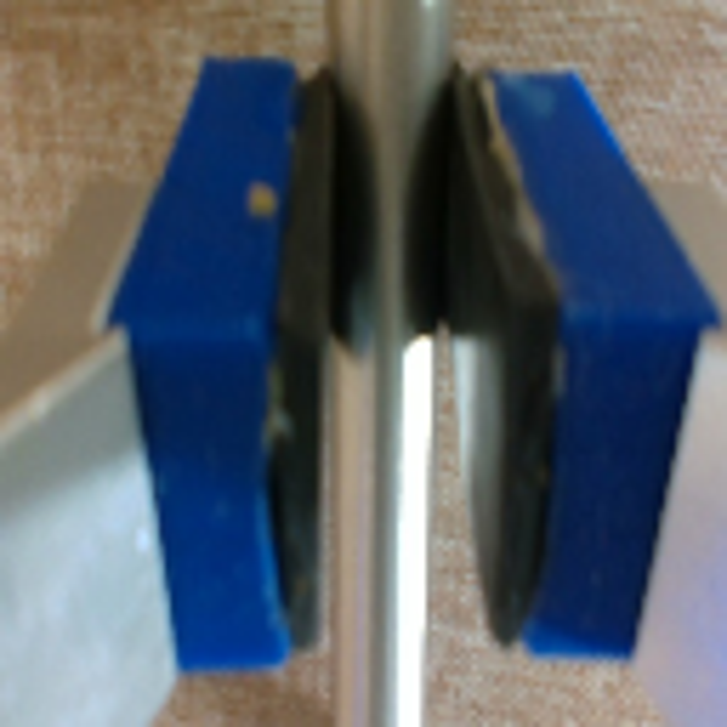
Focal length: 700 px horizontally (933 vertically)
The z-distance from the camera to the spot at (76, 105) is 25.8 centimetres.
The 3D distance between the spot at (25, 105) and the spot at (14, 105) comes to 0.4 centimetres.
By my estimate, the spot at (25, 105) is 26.0 centimetres from the camera.
